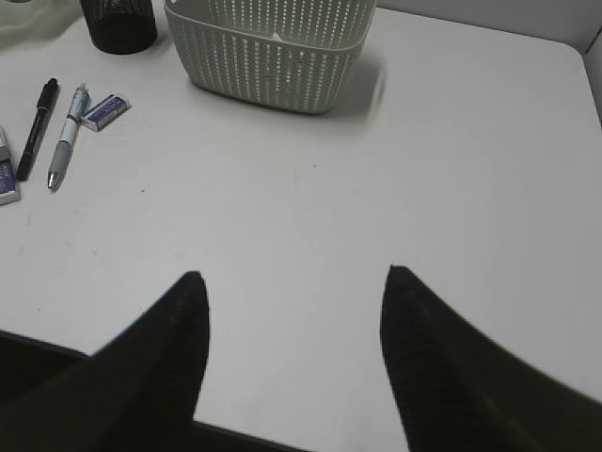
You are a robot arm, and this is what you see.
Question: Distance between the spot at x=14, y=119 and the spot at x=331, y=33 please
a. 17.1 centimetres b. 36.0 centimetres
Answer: b

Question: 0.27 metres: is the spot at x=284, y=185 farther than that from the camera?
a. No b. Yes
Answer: b

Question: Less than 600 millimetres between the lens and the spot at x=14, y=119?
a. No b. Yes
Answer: b

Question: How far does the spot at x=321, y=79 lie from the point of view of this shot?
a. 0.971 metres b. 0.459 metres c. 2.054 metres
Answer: b

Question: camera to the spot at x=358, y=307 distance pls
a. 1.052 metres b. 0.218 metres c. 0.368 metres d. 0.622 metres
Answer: c

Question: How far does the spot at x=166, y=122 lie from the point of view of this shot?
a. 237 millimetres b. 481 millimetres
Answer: b

